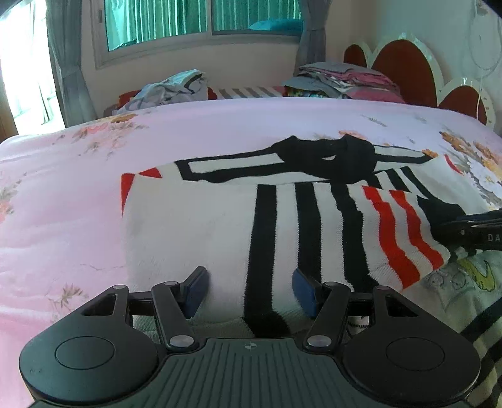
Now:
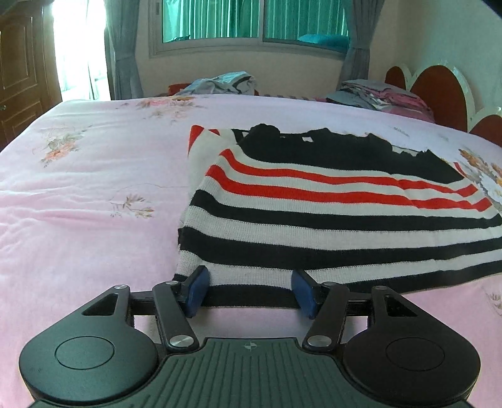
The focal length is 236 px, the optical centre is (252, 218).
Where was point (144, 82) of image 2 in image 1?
[93, 96]
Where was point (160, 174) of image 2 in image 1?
[95, 247]
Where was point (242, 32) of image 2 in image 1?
[191, 28]
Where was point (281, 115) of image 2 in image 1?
[235, 124]
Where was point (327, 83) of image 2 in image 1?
[284, 70]
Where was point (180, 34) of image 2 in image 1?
[128, 39]
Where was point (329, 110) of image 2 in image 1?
[292, 108]
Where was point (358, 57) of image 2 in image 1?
[314, 39]
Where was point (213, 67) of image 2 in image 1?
[163, 69]
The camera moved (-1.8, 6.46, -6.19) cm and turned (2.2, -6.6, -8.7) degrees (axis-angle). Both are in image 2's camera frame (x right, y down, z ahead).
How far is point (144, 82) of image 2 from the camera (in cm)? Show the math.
In image 1: (93, 96)
Lens distortion: too large to triangulate
Estimated depth ≈ 152.4 cm
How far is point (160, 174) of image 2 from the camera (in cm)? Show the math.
In image 1: (95, 247)
Lens distortion: too large to triangulate
Estimated depth ≈ 25.9 cm
